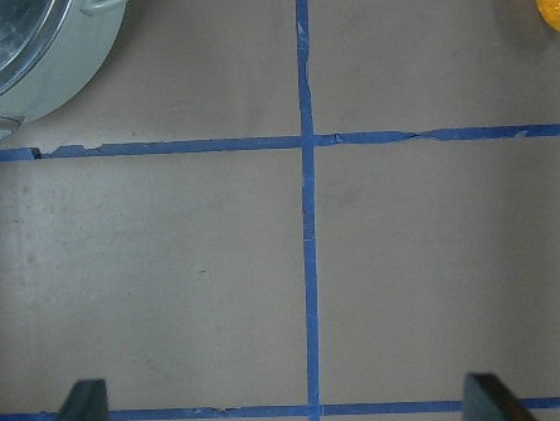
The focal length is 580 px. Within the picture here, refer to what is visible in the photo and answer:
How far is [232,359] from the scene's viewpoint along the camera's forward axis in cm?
52.0

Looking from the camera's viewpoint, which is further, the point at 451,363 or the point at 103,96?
the point at 451,363

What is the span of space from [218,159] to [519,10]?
27.5 cm

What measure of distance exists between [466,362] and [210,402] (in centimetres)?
22.7

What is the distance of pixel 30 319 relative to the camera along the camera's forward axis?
0.508m

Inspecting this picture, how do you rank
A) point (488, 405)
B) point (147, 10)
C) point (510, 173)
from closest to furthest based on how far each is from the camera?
point (488, 405) → point (147, 10) → point (510, 173)

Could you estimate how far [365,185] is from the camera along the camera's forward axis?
498 millimetres

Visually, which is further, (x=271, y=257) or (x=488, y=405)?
(x=271, y=257)

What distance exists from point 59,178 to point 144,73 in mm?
116

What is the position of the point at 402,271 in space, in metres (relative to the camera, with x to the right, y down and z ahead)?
(0.104, 0.052, 0.512)

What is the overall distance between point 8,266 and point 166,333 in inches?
5.94

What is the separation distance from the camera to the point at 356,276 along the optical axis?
511 millimetres

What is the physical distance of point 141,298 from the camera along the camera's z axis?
0.508 metres

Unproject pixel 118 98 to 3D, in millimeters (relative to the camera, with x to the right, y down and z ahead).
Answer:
(-136, -94, 478)

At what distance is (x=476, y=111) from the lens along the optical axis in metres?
0.490

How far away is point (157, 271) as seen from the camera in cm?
50.4

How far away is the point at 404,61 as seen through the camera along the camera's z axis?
0.481m

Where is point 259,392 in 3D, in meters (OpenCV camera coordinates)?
(-0.018, 0.161, 0.526)

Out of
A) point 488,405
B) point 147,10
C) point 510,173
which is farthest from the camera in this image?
point 510,173

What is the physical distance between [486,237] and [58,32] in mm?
376

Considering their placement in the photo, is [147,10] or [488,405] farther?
[147,10]

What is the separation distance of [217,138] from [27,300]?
0.726 ft

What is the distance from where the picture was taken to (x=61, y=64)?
376 mm
